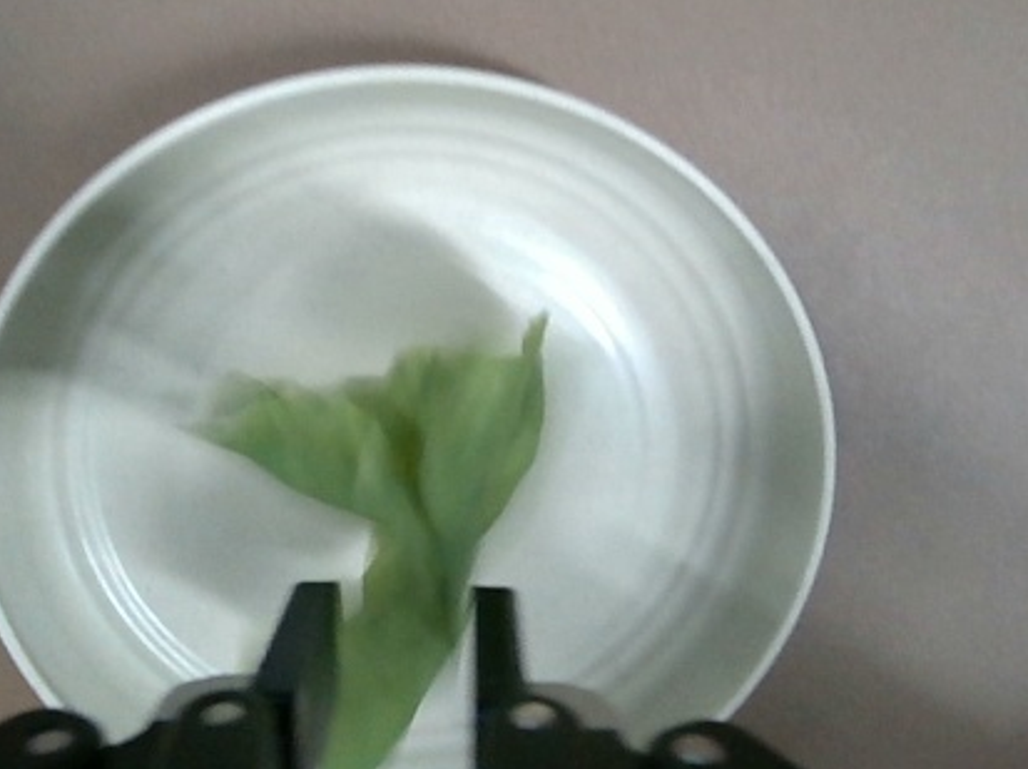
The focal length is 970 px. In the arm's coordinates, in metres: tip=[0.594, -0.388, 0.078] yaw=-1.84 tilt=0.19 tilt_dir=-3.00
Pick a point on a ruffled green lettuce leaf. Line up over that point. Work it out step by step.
Ruffled green lettuce leaf: at (404, 471)
Going straight down, the gripper lands at: (399, 569)
Gap right in the picture ~ 0.002 m
Gap up in the picture ~ 0.017 m
Picture right, in the arm's axes = (cos(yaw), sin(yaw)) = (cos(-1.84), sin(-1.84)) = (-0.266, -0.964)
Picture up, in the arm's axes = (-sin(yaw), cos(yaw)) = (0.964, -0.266)
Move = gap right * picture right + gap up * picture up = 0.002 * (-0.266, -0.964) + 0.017 * (0.964, -0.266) = (0.016, -0.006) m
New position = tip + move = (0.594, -0.388) + (0.016, -0.006) = (0.610, -0.394) m
Distance to move = sqrt(0.016**2 + (-0.006)**2) = 0.017 m
Lined up before the move (within 0.02 m)? 0.017 < 0.02, so yes
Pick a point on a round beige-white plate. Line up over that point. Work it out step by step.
Round beige-white plate: at (705, 324)
Going straight down, the gripper lands at: (399, 569)
Gap right in the picture ~ 0.072 m
Gap up in the picture ~ 0.041 m
Picture right, in the arm's axes = (cos(yaw), sin(yaw)) = (cos(-1.84), sin(-1.84)) = (-0.266, -0.964)
Picture up, in the arm's axes = (-sin(yaw), cos(yaw)) = (0.964, -0.266)
Move = gap right * picture right + gap up * picture up = 0.072 * (-0.266, -0.964) + 0.041 * (0.964, -0.266) = (0.020, -0.080) m
New position = tip + move = (0.594, -0.388) + (0.020, -0.080) = (0.614, -0.468) m
Distance to move = sqrt(0.020**2 + (-0.080)**2) = 0.082 m
Lined up before the move (within 0.02 m)? 0.082 >= 0.02, so no
